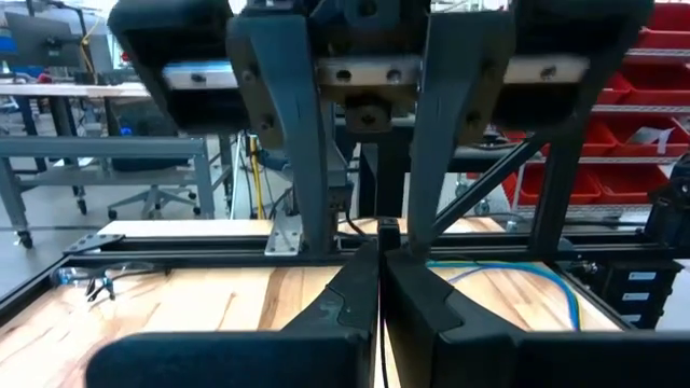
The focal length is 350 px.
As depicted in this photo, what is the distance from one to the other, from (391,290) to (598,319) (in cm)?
47.8

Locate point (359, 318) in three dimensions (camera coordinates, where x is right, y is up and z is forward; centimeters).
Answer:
(0.2, -2.1, 6.1)

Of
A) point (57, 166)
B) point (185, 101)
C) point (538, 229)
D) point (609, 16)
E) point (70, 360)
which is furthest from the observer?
point (57, 166)

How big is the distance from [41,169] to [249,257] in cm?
280.4

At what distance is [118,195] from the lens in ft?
9.87

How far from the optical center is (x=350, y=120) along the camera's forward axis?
0.15 metres

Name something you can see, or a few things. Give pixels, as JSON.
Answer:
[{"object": "dark cable", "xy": [382, 341]}]

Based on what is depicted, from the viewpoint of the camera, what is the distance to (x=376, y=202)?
95.7cm

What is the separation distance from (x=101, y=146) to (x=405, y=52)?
246.6 centimetres

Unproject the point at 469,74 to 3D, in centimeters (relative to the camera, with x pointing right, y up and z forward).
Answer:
(4.1, 4.1, 11.7)

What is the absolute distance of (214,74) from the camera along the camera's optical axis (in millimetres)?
141

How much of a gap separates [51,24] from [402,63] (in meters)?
4.35

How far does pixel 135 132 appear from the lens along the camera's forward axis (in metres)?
2.50

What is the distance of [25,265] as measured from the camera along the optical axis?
2.03 m

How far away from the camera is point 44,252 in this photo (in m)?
2.18

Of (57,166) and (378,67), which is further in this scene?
(57,166)

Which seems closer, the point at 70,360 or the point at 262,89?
the point at 262,89

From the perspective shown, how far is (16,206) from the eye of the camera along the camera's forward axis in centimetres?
222.6
